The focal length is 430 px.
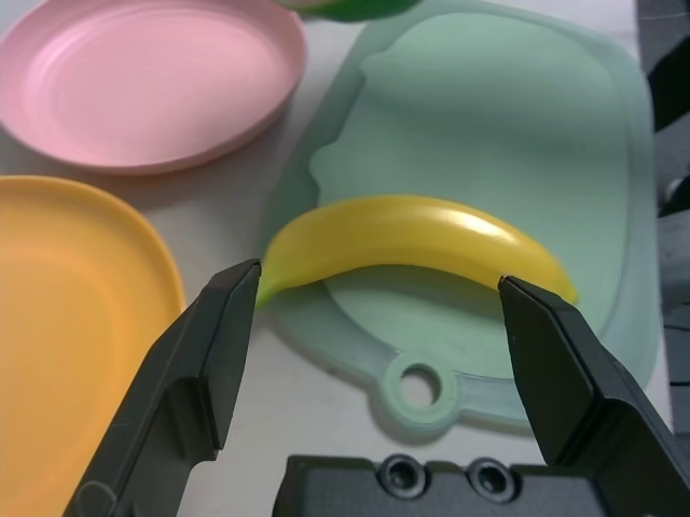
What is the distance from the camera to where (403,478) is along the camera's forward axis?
60 millimetres

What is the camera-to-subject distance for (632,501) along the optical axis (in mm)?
73

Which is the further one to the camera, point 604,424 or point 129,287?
point 129,287

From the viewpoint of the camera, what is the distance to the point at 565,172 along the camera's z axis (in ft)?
0.893

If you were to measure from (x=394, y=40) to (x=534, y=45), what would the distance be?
0.369 feet

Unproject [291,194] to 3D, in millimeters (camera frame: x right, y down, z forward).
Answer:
(-33, -41, 261)

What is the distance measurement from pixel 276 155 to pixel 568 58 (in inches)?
9.57

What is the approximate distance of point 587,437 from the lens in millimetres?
83

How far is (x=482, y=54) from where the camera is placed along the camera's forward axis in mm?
326

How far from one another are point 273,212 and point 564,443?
0.659 ft

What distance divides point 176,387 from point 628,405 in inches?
3.23

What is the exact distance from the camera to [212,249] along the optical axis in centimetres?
24.3

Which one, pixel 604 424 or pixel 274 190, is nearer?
pixel 604 424

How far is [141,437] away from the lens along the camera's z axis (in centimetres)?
6.9

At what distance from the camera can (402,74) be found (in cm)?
31.1

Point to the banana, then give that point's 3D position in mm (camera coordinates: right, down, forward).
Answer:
(415, 242), at (35, -9, 211)

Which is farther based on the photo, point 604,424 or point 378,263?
point 378,263

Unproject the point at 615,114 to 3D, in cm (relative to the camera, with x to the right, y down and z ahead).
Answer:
(19.2, -10.4, 29.9)
